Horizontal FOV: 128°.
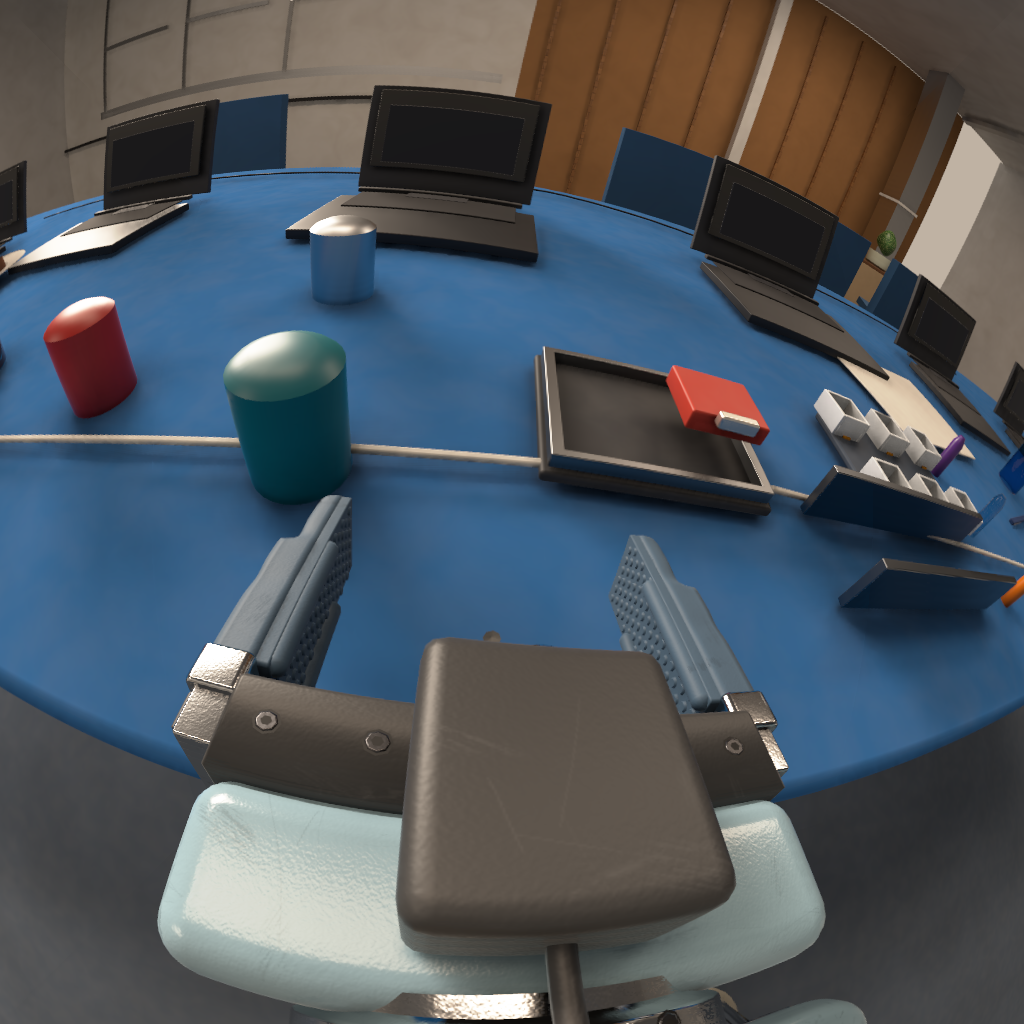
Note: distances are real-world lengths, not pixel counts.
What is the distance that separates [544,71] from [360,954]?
487.9cm

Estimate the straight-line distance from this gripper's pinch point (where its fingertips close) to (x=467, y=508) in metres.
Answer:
0.085

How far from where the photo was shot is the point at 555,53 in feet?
8.705

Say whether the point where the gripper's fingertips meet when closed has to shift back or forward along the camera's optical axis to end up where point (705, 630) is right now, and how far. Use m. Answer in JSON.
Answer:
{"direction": "back", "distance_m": 0.044}

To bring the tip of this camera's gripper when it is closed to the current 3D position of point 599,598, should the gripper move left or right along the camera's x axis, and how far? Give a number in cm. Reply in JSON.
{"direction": "right", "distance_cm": 5.1}

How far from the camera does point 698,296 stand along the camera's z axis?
0.571 meters

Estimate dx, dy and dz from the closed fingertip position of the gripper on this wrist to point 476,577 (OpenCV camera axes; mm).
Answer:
(-9, 17, 56)

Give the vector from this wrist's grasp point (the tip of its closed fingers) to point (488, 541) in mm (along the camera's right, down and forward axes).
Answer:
(-4, 1, 71)

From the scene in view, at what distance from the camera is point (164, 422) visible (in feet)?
0.780

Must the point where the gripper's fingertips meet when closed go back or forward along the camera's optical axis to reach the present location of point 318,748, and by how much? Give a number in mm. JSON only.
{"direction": "back", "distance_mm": 101}

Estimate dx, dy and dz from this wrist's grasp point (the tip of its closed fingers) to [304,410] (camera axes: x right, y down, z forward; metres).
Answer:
(-0.081, -0.057, 0.023)

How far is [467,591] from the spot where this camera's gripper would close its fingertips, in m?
0.057

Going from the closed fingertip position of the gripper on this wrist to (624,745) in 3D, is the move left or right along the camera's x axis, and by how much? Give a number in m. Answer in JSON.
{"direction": "right", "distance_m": 0.020}

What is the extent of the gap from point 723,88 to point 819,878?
17.997 feet

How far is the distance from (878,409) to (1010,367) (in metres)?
6.058

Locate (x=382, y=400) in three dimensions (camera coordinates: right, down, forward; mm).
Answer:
(-84, -72, 285)

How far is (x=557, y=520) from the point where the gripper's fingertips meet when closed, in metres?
0.094

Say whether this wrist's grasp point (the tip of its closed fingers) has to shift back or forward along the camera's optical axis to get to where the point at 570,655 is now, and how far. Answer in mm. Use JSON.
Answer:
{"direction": "back", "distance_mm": 103}

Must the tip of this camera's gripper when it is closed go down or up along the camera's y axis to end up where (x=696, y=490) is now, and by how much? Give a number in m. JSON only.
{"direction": "up", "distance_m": 0.027}

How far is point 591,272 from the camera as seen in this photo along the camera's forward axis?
531mm
